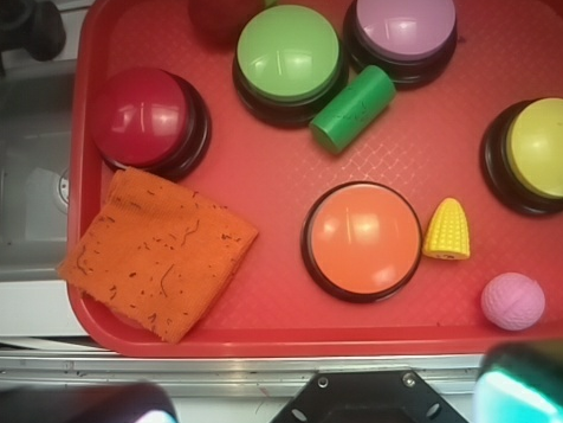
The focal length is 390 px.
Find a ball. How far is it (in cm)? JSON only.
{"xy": [515, 302], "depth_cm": 26.0}
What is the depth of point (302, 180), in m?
0.296
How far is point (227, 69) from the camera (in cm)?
29.9
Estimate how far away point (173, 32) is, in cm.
30.0
